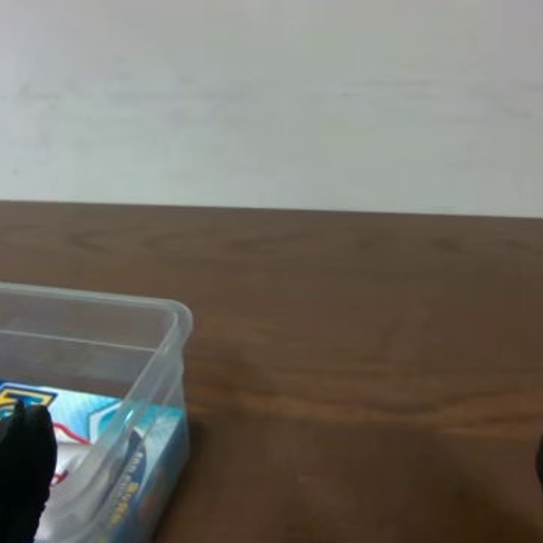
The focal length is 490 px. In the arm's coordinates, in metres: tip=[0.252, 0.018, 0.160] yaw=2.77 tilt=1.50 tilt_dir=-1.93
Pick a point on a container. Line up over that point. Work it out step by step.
Container: pixel (91, 341)
Going straight down, the gripper lands: below the image
Error right in the image: about -0.134 m
Error up in the image: about 0.174 m
Image right, in the arm's axes = (cos(yaw), sin(yaw)) = (cos(2.77), sin(2.77)) = (-0.932, 0.363)
Image up, in the arm's axes = (-sin(yaw), cos(yaw)) = (-0.363, -0.932)
Move = error right * image right + error up * image up = -0.134 * (-0.932, 0.363) + 0.174 * (-0.363, -0.932) = (0.062, -0.211) m
Target = tip + move = (0.252, 0.018) + (0.062, -0.211) = (0.314, -0.193) m
Length of the move = sqrt(0.062^2 + (-0.211)^2) = 0.220 m
Lined up already (within 0.02 m)? 0.220 >= 0.02, so no
